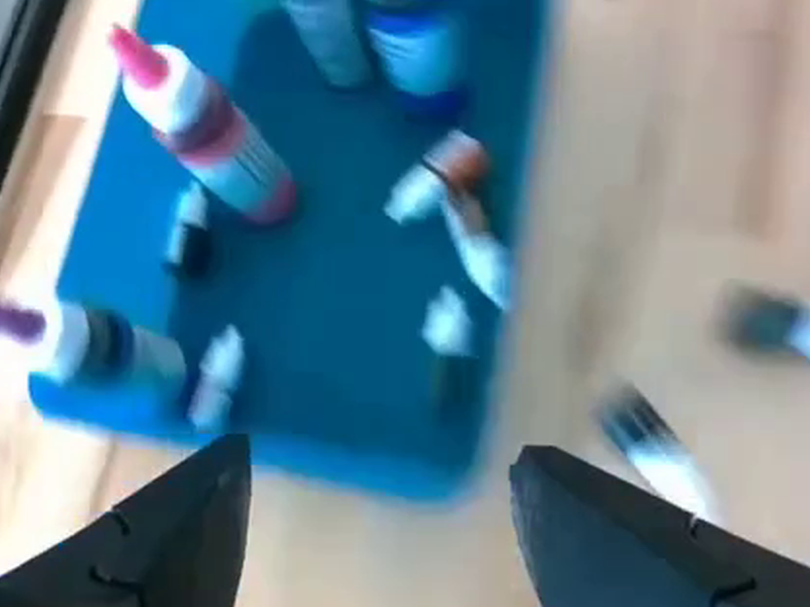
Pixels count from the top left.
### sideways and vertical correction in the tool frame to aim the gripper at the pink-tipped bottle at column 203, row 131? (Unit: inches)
left: 2.5, up: 2.1

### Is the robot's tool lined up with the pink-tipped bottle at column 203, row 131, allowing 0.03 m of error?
no

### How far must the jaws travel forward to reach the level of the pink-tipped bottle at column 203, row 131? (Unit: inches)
7.1

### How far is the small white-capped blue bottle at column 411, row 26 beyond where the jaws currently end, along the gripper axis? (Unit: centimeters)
19.2

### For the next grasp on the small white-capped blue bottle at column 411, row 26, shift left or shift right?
right

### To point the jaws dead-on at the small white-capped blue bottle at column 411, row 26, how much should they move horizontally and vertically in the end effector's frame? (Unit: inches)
right: 0.9, up: 3.7

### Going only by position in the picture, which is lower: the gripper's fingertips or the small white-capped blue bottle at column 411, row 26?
the gripper's fingertips

